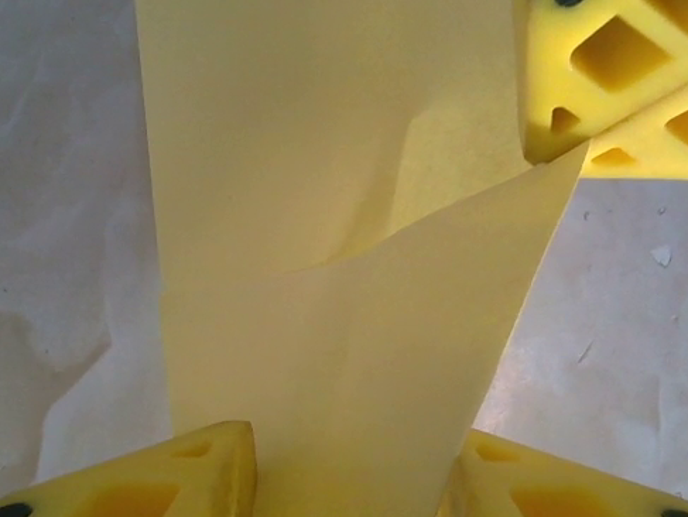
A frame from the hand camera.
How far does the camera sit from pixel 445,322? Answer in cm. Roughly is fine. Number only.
9

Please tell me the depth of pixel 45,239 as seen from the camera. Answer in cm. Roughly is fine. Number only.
11

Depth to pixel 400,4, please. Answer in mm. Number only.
163

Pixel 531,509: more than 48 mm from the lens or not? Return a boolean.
true

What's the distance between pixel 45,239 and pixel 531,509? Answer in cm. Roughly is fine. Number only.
10

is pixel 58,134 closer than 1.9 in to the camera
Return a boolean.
false

